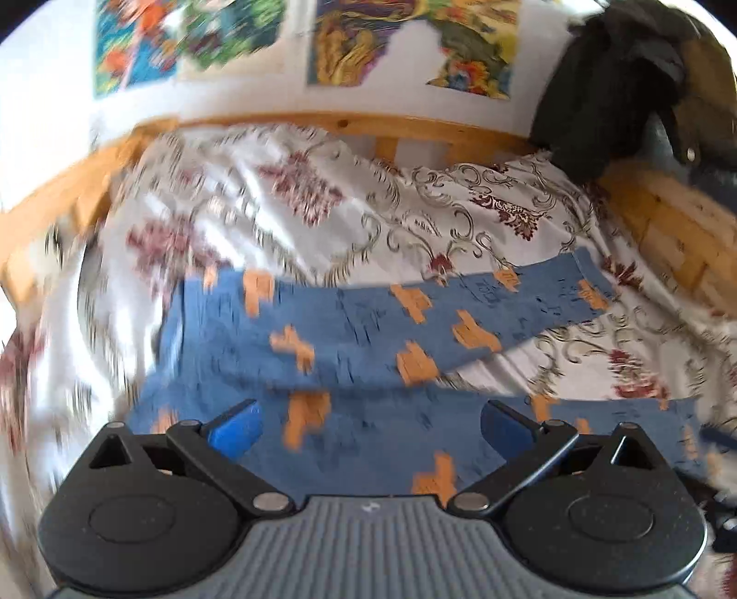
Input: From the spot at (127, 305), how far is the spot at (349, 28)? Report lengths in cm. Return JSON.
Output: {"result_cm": 73.5}
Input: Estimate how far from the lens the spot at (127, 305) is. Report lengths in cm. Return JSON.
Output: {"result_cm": 28.8}
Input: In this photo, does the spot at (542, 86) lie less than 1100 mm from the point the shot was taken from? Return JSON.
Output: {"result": true}
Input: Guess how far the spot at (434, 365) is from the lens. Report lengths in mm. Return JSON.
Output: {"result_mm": 406}
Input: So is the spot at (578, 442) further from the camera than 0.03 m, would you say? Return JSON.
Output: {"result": true}
